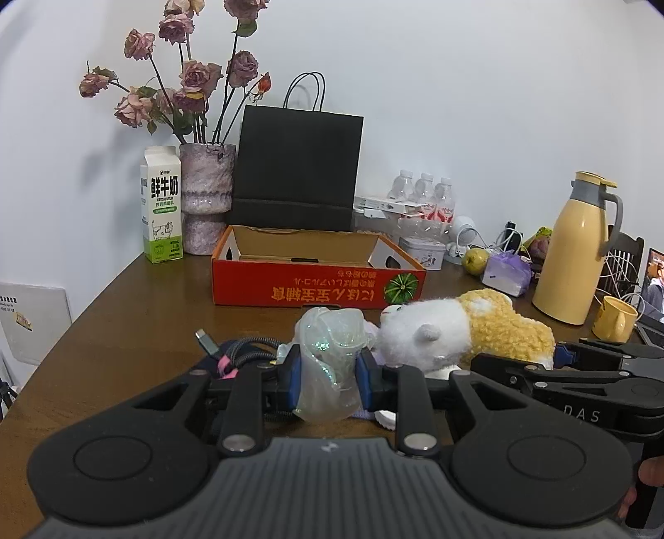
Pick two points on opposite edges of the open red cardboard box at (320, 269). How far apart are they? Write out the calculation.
True span ≈ 32.2 cm
Opposite edges: (211, 265), (425, 273)
Span in the image = √((425 - 211)² + (273 - 265)²) = 214 px
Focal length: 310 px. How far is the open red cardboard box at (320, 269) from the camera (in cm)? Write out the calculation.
Depth = focal length × true span / span in the image = 310 × 32.2 / 214 = 46.6 cm
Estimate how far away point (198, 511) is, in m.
0.037
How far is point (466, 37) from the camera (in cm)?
62.8
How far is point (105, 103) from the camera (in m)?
0.539
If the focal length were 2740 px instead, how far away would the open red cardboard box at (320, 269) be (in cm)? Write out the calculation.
Depth = focal length × true span / span in the image = 2740 × 32.2 / 214 = 412.3 cm
